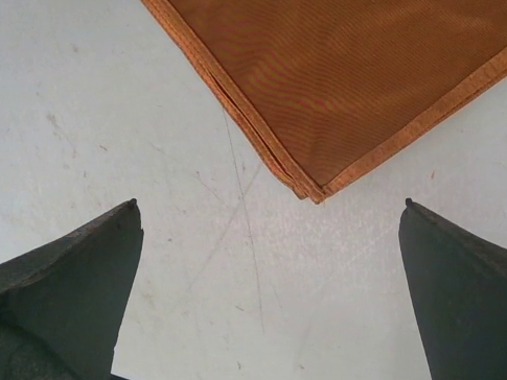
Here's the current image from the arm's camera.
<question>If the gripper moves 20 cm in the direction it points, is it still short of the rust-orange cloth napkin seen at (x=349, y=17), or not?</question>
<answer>no</answer>
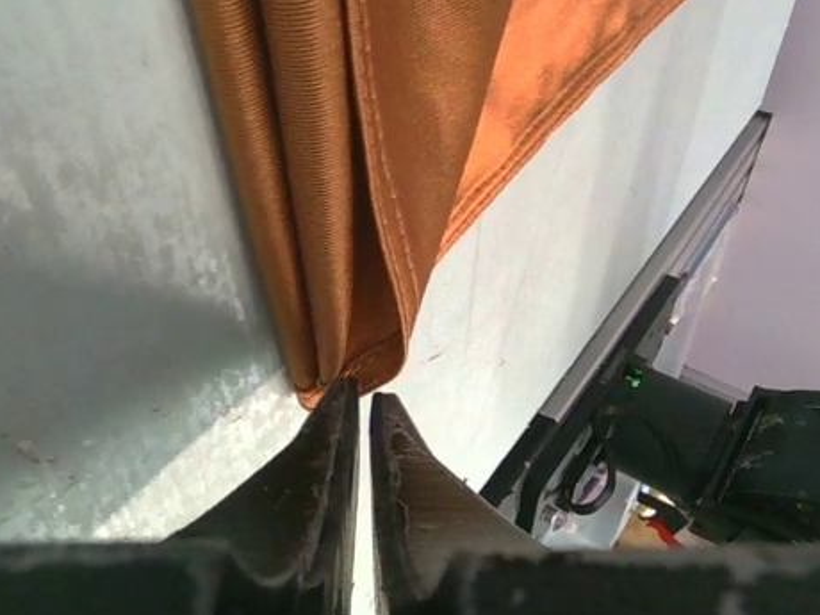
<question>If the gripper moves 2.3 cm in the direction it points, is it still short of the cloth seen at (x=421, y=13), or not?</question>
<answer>yes</answer>
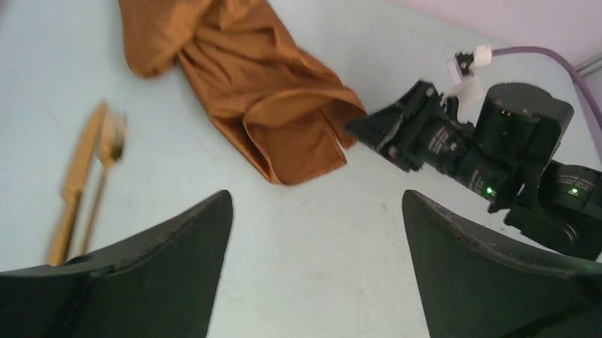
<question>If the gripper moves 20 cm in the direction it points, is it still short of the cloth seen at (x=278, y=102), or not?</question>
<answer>yes</answer>
